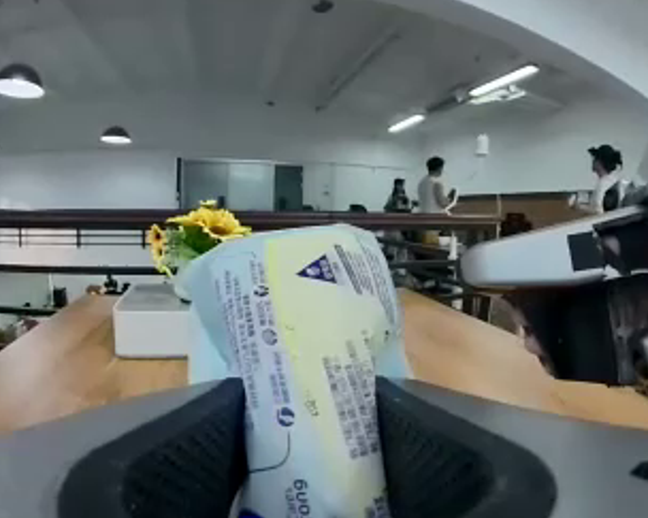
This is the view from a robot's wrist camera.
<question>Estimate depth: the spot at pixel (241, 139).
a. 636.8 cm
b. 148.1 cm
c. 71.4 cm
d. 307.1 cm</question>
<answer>a</answer>
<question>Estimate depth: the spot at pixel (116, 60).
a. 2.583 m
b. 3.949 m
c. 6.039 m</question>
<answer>b</answer>
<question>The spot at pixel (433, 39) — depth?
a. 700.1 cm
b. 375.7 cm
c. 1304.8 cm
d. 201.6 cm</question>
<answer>b</answer>
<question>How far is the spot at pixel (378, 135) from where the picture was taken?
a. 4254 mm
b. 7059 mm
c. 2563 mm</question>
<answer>b</answer>
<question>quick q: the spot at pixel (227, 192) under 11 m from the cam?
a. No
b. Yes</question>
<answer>b</answer>
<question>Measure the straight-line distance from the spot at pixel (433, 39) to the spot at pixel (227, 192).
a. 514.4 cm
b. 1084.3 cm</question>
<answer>a</answer>
